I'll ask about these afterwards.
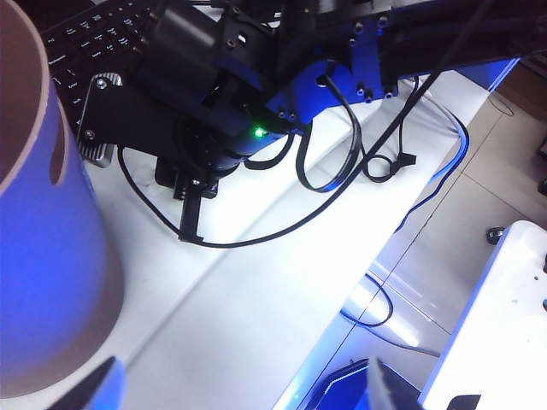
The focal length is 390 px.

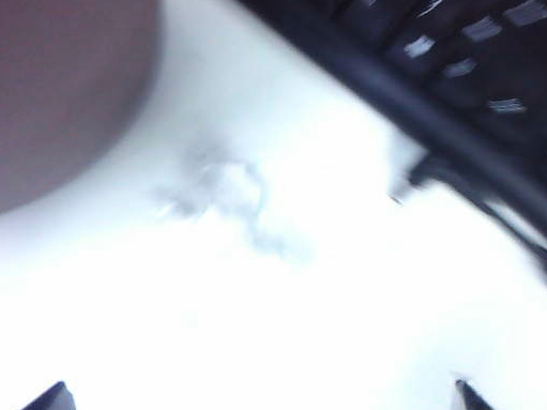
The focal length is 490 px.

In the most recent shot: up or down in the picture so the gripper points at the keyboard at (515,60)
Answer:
Up.
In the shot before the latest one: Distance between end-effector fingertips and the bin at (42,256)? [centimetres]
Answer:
13.4 cm.
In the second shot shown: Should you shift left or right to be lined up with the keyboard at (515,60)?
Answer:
Right.
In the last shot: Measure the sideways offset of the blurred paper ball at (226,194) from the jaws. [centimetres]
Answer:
2.6 cm left.
